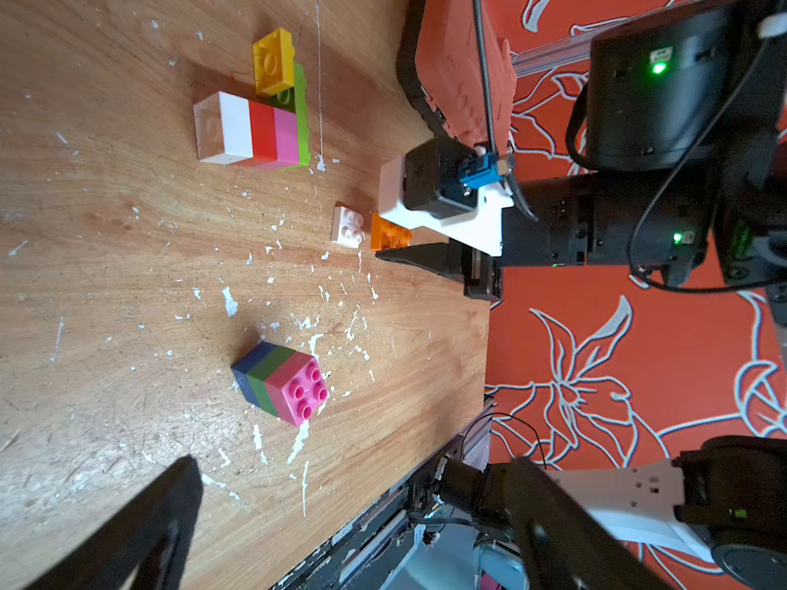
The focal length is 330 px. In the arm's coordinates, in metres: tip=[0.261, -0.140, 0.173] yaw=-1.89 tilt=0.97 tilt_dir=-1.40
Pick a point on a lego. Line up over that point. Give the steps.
Lego: at (272, 52)
Going straight down, the gripper lands at: (138, 366)
Error right in the picture ≈ 0.080 m
Error up in the picture ≈ 0.190 m
Picture right, in the arm's axes = (cos(yaw), sin(yaw)) = (cos(-1.89), sin(-1.89)) = (-0.314, -0.949)
Picture up, in the arm's axes = (-sin(yaw), cos(yaw)) = (0.949, -0.314)
Move = error right · picture right + error up · picture up = 0.080 · (-0.314, -0.949) + 0.190 · (0.949, -0.314) = (0.155, -0.136) m
Target = tip + move = (0.261, -0.140) + (0.155, -0.136) = (0.416, -0.276) m
Length of the move = √(0.155² + (-0.136)²) = 0.206 m
Lined up already (within 0.02 m)? 0.206 ≥ 0.02, so no
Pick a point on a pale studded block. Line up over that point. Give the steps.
Pale studded block: at (348, 220)
Going straight down, the gripper lands at: (138, 366)
Error right in the picture ≈ 0.183 m
Error up in the picture ≈ 0.094 m
Picture right, in the arm's axes = (cos(yaw), sin(yaw)) = (cos(-1.89), sin(-1.89)) = (-0.314, -0.949)
Picture up, in the arm's axes = (-sin(yaw), cos(yaw)) = (0.949, -0.314)
Move = error right · picture right + error up · picture up = 0.183 · (-0.314, -0.949) + 0.094 · (0.949, -0.314) = (0.032, -0.203) m
Target = tip + move = (0.261, -0.140) + (0.032, -0.203) = (0.293, -0.343) m
Length of the move = √(0.032² + (-0.203)²) = 0.206 m
Lined up already (within 0.02 m)? 0.206 ≥ 0.02, so no
